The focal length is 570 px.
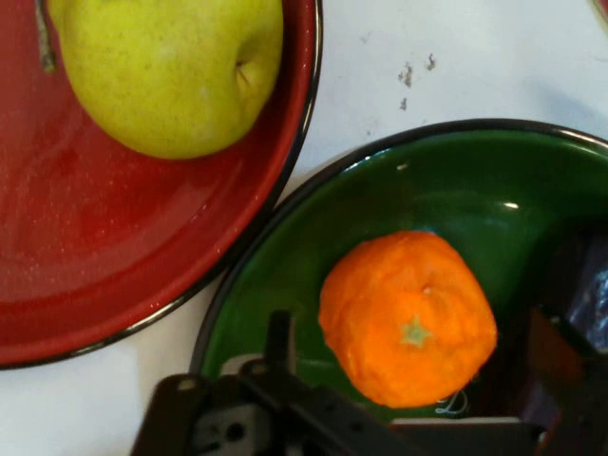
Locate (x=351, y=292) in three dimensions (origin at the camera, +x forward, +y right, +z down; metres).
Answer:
(0.200, 0.016, 0.023)

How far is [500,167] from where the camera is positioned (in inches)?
8.81

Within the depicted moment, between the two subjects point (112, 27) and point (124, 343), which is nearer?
point (112, 27)

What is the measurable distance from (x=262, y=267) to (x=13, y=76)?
5.21 inches

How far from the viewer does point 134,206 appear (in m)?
0.238

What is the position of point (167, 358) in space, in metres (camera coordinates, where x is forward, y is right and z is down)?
(0.239, -0.057, 0.055)

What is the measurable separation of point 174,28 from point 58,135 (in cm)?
9.7

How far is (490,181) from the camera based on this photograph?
9.09 inches

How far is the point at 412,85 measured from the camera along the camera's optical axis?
24.2cm

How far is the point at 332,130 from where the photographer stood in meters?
0.242

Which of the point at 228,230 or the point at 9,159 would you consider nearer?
the point at 228,230

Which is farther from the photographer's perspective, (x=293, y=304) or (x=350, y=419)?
(x=293, y=304)

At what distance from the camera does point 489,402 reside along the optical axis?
0.224 m

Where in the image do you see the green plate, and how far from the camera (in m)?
(286, 275), 0.229 m

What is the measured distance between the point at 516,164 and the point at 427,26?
7.1 cm

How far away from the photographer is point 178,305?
0.689 ft

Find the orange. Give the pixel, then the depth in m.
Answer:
(408, 318), 0.192 m

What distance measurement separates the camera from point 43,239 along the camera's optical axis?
0.238 metres
